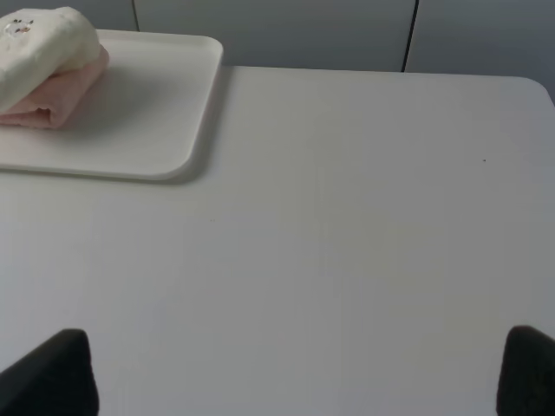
Would you say the tray @ <165, 113> sits under 700 mm away from the camera?
[A] Yes
[B] No
A
Not the pixel distance, the real one: how far is the pink towel @ <61, 95> from the cream-white towel @ <40, 47>?
[A] 13 mm
[B] 50 mm
[C] 26 mm
[D] 97 mm
B
Compute the depth of the pink towel @ <61, 95> in camera coordinates.
[A] 240 mm
[B] 111 mm
[C] 520 mm
C
What depth does the camera see the cream-white towel @ <40, 47> at?
[A] 1900 mm
[B] 488 mm
[C] 767 mm
[D] 1207 mm
B
The spot at pixel <154, 200> is how far from the camera?
[A] 164 mm
[B] 282 mm
[C] 485 mm
C
Between the spot at pixel <6, 151> and the spot at pixel <465, 49>, which is nearer the lens?
[A] the spot at pixel <465, 49>
[B] the spot at pixel <6, 151>
B
Where along the depth axis is the spot at pixel <503, 260>, counting from the camera?
[A] 235 mm
[B] 453 mm
[C] 122 mm
B
Tell me the distance from the viewpoint to the spot at pixel <95, 45>.
[A] 370 mm
[B] 1202 mm
[C] 812 mm
[D] 548 mm
D
